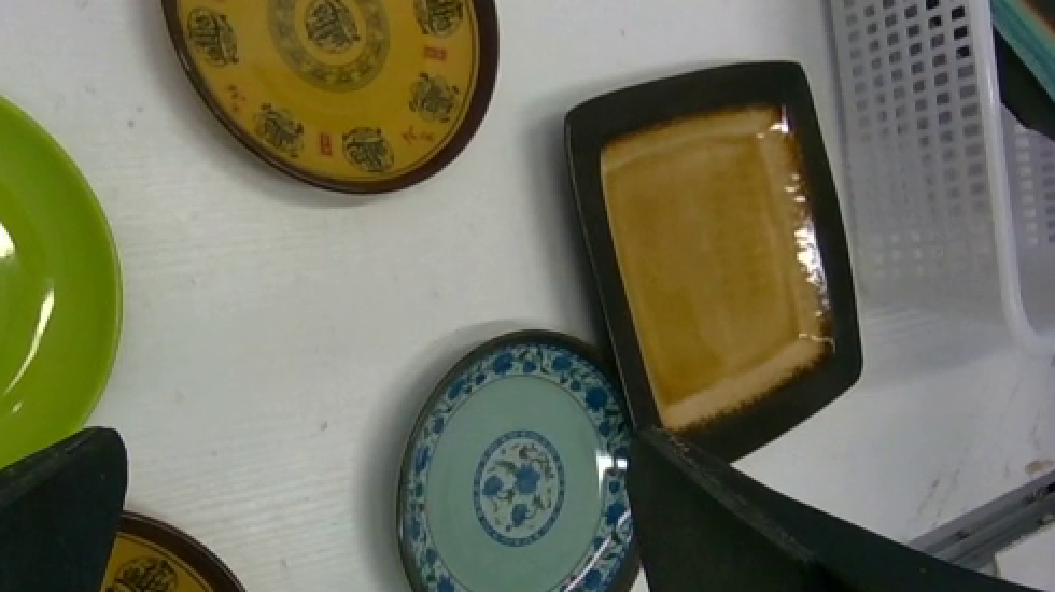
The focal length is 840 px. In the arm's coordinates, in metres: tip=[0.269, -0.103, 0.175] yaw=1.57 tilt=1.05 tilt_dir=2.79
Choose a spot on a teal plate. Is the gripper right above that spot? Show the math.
Teal plate: pixel (517, 528)
Going straight down, the gripper lands at: (137, 430)
Error right in the picture ≈ 0.172 m
Error up in the picture ≈ -0.048 m
Picture right, in the arm's axes = (cos(yaw), sin(yaw)) = (cos(1.57), sin(1.57)) = (0.001, 1.000)
Picture up, in the arm's axes = (-sin(yaw), cos(yaw)) = (-1.000, 0.001)
Move = error right · picture right + error up · picture up = 0.172 · (0.001, 1.000) + (-0.048) · (-1.000, 0.001) = (0.048, 0.172) m
Goal = tip + move = (0.269, -0.103) + (0.048, 0.172) = (0.317, 0.069) m
Distance to move = √(0.048² + 0.172²) = 0.179 m
Lined up (within 0.02 m)? 0.179 ≥ 0.02, so no
